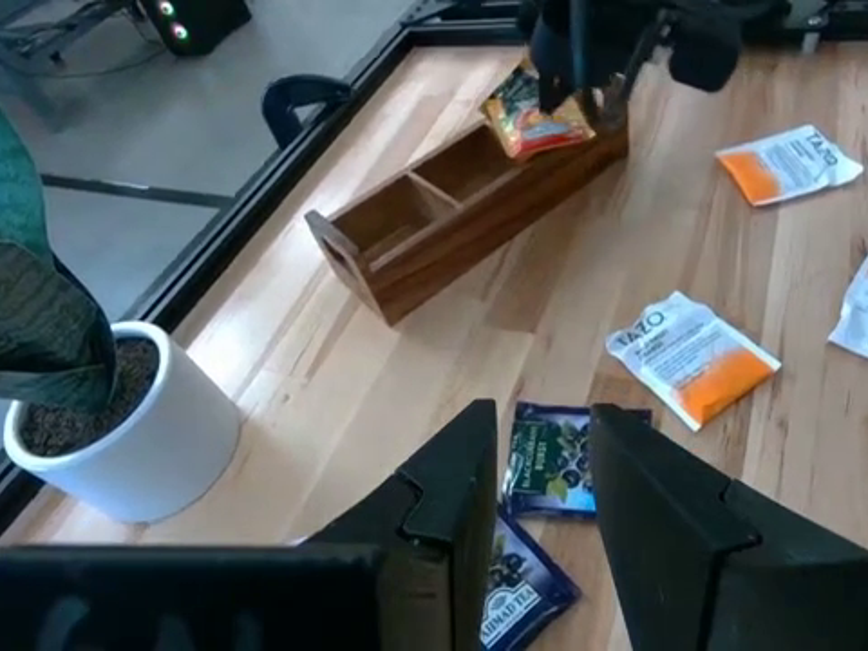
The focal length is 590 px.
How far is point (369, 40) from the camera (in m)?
2.915
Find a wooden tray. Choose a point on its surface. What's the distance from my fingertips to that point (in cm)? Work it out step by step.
Where the fingertips would meet: at (553, 433), depth ≈ 11.0 cm
Wooden tray: at (462, 208), depth ≈ 39.1 cm
Ahead = object depth − fingertip depth = 39.1 − 11.0 = 28.1 cm
Right of the fingertips ≈ -3.5 cm
Down from the fingertips ≈ -10.0 cm
Distance = √(ahead² + right² + down²) = √(28.1² + (-3.5)² + (-10.0)²) = 30.0 cm
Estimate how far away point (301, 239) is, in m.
0.490
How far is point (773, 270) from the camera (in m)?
0.372
